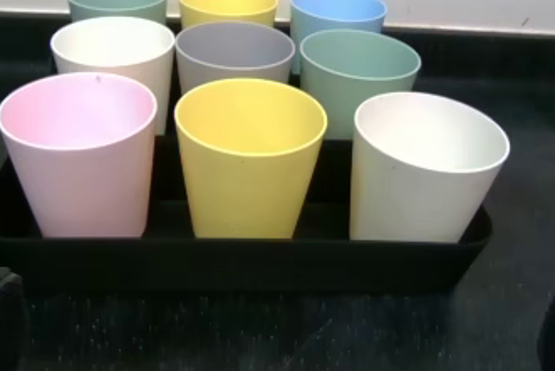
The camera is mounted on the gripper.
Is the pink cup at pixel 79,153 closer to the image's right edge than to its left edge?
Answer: no
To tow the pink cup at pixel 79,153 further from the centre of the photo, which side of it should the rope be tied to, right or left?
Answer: left
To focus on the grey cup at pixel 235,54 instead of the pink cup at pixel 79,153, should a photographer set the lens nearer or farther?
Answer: farther
